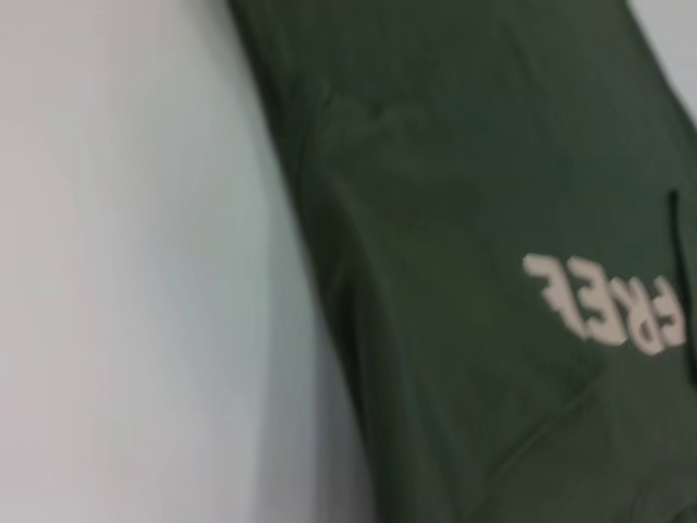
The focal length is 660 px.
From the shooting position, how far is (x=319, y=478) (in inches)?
9.22

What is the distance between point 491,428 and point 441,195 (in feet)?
0.405

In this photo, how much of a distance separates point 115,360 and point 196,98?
12.3 cm

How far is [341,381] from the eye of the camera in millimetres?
258

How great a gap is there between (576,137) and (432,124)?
149 mm

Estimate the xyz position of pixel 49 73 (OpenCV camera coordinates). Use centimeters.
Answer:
(-10.6, -7.0, 24.5)

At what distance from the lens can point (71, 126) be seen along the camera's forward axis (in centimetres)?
23.9

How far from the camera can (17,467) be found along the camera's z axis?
182mm

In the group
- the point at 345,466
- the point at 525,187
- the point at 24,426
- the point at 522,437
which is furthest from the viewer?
the point at 525,187

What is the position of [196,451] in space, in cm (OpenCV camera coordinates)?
(-4.6, 5.9, 21.3)

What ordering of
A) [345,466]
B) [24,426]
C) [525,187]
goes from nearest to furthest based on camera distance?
1. [24,426]
2. [345,466]
3. [525,187]

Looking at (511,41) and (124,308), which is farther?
(511,41)

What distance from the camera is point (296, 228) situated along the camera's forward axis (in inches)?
11.05

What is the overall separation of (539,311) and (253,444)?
18.7cm

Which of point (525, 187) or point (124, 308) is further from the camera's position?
point (525, 187)

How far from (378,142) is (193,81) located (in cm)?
9.9

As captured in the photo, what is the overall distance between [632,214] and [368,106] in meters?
0.228

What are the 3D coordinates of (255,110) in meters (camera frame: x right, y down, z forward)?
(-0.039, -0.070, 0.298)

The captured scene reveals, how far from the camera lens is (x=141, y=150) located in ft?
0.827

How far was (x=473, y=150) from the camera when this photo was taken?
38.6cm

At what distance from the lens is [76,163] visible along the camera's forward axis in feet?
0.768

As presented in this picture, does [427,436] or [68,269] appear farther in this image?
[427,436]

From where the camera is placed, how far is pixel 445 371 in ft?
0.948
